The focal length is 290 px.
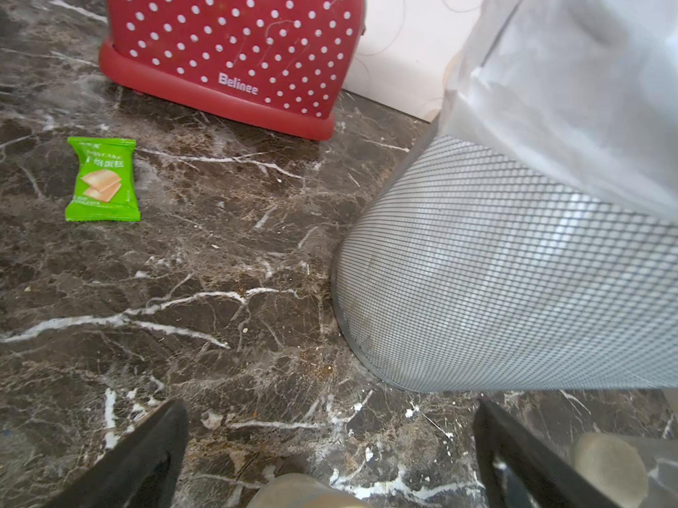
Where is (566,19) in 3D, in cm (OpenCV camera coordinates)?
(8.1, -7.8, 10.4)

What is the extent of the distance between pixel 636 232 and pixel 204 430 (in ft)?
0.951

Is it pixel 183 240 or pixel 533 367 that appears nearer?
pixel 533 367

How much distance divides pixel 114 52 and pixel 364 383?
16.47 inches

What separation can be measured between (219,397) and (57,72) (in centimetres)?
36.2

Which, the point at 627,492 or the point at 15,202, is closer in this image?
the point at 15,202

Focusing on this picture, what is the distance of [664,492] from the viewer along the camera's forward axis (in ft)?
0.833

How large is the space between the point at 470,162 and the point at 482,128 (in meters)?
0.027

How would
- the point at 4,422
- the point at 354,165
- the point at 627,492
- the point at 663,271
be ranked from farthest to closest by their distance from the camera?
the point at 354,165, the point at 627,492, the point at 4,422, the point at 663,271

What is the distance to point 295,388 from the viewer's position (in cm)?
27.6

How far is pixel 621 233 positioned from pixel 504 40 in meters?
0.090

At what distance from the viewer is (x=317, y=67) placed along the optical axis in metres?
0.334

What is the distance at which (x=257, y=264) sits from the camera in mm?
310

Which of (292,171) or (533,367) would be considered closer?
(533,367)

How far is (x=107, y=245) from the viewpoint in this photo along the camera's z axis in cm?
25.4

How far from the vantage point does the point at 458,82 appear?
154mm

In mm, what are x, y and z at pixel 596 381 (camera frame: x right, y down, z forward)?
(150, 70, 173)

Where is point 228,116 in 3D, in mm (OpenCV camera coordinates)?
(-136, -158, 349)

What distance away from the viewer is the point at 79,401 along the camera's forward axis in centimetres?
20.5

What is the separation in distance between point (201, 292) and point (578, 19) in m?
0.296

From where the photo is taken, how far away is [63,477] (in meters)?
0.187

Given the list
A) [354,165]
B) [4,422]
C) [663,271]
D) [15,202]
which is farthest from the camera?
[354,165]

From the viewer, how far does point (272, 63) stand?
0.320 metres
